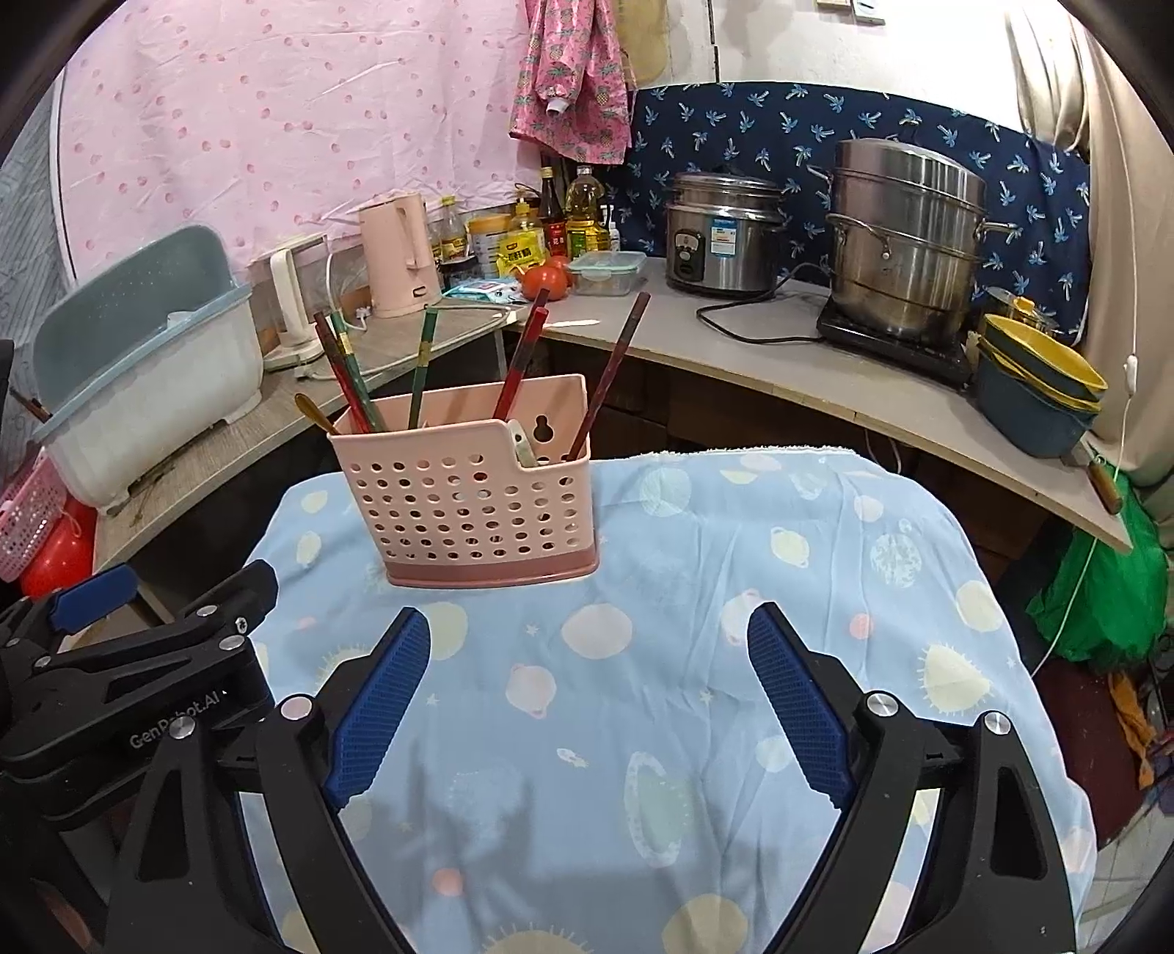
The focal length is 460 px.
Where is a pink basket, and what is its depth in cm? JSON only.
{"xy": [446, 498], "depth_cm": 30.9}
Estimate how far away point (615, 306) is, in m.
0.81
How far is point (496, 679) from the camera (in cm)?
29.1
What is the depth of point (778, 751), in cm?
23.2
